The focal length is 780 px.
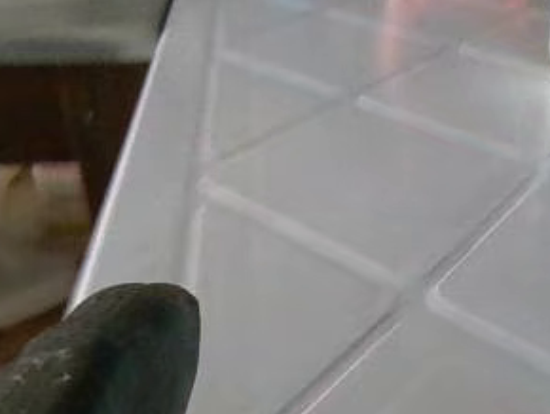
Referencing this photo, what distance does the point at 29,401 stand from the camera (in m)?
0.070

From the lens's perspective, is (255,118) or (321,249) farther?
(255,118)

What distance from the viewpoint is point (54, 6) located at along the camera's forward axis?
52.9cm

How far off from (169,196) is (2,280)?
31.01 inches

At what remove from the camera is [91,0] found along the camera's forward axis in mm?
543

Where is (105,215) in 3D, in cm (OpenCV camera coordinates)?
(-5.6, 0.3, 27.3)

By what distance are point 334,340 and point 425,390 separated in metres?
0.030

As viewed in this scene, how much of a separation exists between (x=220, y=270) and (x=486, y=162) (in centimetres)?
12.7

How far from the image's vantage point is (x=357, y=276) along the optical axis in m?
0.231

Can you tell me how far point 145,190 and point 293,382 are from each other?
0.121 m

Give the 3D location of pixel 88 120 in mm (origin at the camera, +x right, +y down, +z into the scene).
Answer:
(-118, -55, 530)

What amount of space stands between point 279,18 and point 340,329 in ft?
1.101

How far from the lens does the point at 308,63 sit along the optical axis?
420 millimetres

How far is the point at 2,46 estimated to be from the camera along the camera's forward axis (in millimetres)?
488

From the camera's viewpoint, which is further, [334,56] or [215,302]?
[334,56]

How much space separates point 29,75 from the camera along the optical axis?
19.70 inches

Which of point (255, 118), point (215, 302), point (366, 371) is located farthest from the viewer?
point (255, 118)

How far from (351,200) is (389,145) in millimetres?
55

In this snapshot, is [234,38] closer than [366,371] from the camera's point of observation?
No

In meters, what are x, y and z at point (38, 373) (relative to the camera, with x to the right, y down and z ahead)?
(-0.022, 0.016, 0.075)

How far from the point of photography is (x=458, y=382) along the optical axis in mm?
185

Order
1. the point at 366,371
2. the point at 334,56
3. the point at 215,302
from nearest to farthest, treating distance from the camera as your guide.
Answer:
the point at 366,371
the point at 215,302
the point at 334,56

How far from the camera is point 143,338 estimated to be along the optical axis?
0.086 m
